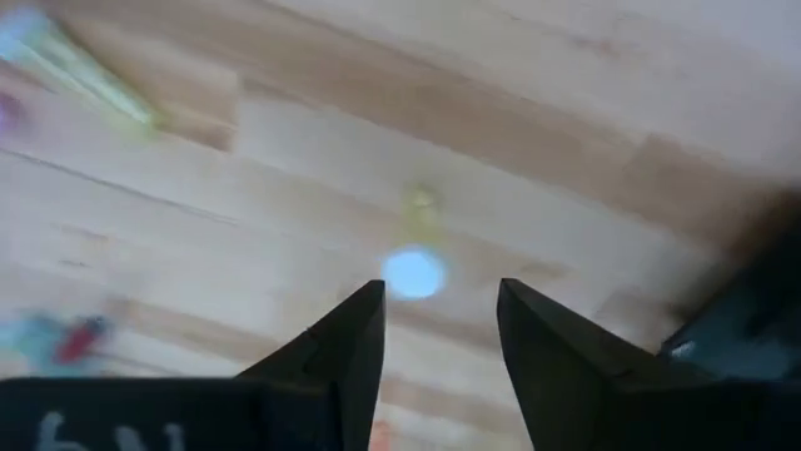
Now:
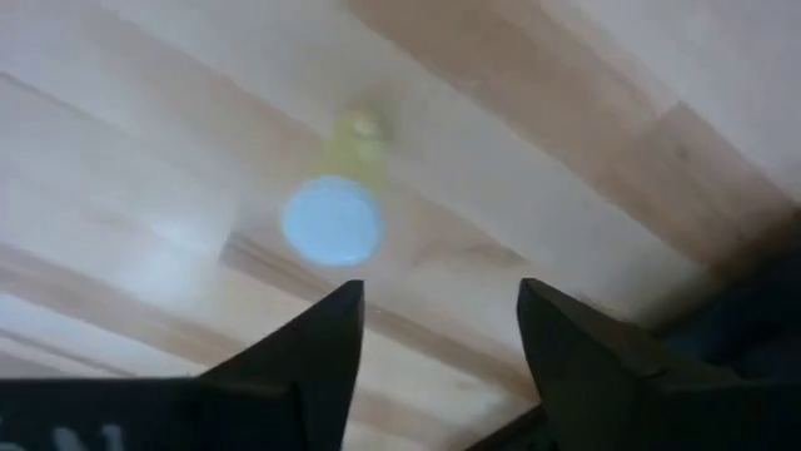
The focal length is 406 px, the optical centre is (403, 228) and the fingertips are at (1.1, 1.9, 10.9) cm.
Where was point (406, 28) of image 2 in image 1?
[439, 134]
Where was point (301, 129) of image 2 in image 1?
[381, 210]
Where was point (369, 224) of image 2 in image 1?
[438, 267]
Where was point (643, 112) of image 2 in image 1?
[625, 147]
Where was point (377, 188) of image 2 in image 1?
[440, 239]
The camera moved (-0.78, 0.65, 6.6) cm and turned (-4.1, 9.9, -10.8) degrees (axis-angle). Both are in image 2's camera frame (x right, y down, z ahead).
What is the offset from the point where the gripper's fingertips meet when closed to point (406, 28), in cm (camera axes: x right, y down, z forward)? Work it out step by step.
Same point in image 1: (439, 134)
Lens distortion: small
With the camera's turn undone = (439, 134) rotated by (4.1, -9.9, 10.8) degrees = (389, 105)
Disparity in y = 105 - 28 = 77 px
Pixels from centre = 105 - 228 = -123 px
Depth = (focal length * move down - pixels from centre * move ahead) / disparity = (406 * 0.65 - (-123) * 6.6) / 77 = (263.9 - (-811.8)) / 77 = 1075.7 / 77 = 14.0 cm
Right of the camera = (x - centre x) * depth / focal length = (406 - 403) * 14.0 / 406 = 0.1 cm
Down from the camera = (y - centre y) * depth / focal length = (28 - 228) * 14.0 / 406 = -6.9 cm
Offset = (right, down, depth) - fingertips = (0.1, -6.9, 14.0) - (1.1, 1.9, 10.9) = (-1.0, -8.8, 3.1) cm
Is that point where the fingertips would close? no
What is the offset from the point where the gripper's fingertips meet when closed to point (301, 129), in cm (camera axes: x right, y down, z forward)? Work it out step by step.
Same point in image 1: (381, 210)
Lens distortion: small
With the camera's turn undone = (381, 210) rotated by (4.1, -9.9, 10.8) degrees = (316, 169)
Disparity in y = 169 - 129 = 40 px
Pixels from centre = 169 - 228 = -59 px
Depth = (focal length * move down - pixels from centre * move ahead) / disparity = (406 * 0.65 - (-59) * 6.6) / 40 = (263.9 - (-389.4)) / 40 = 653.3 / 40 = 16.3 cm
Right of the camera = (x - centre x) * depth / focal length = (301 - 403) * 16.3 / 406 = -4.1 cm
Down from the camera = (y - centre y) * depth / focal length = (129 - 228) * 16.3 / 406 = -4.0 cm
Offset = (right, down, depth) - fingertips = (-4.1, -4.0, 16.3) - (1.1, 1.9, 10.9) = (-5.2, -5.9, 5.4) cm
Is that point where the fingertips would close? no
